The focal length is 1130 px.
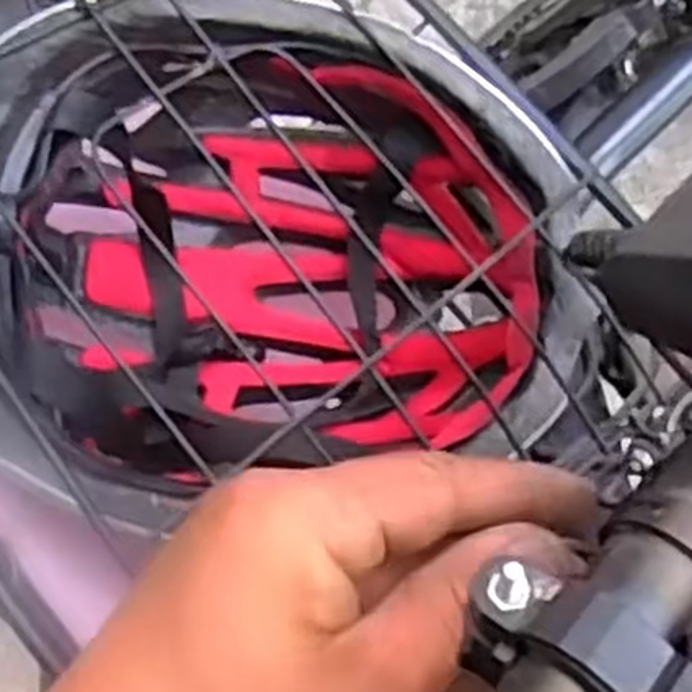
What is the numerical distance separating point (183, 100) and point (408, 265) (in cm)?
12.3

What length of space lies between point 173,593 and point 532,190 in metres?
0.250

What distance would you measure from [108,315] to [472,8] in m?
0.894

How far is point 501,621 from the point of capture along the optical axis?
221mm

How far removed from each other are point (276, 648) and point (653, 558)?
8.5cm

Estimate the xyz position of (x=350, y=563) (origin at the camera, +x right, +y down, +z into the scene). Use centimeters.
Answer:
(0.1, 5.2, 26.8)

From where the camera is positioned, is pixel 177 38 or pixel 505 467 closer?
pixel 505 467

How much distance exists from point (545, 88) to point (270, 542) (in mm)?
707

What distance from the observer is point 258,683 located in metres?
0.253

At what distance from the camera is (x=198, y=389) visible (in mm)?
483

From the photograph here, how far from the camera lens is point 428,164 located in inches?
18.51

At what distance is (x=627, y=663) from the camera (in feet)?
0.686

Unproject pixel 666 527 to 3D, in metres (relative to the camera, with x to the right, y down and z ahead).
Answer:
(0.063, 0.036, 0.229)

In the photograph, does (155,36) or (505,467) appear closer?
(505,467)

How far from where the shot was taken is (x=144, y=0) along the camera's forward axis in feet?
1.353

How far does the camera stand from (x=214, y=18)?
42.7 centimetres

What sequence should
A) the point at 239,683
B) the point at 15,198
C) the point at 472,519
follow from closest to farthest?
the point at 239,683 → the point at 472,519 → the point at 15,198

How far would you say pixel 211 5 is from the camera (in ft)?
1.397

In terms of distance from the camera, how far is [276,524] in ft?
0.855

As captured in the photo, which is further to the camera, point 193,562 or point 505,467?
point 505,467

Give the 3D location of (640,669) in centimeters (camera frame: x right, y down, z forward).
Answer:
(5.3, 5.9, 20.9)

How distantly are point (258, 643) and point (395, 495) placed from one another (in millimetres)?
50

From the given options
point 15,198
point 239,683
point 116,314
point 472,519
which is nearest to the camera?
point 239,683
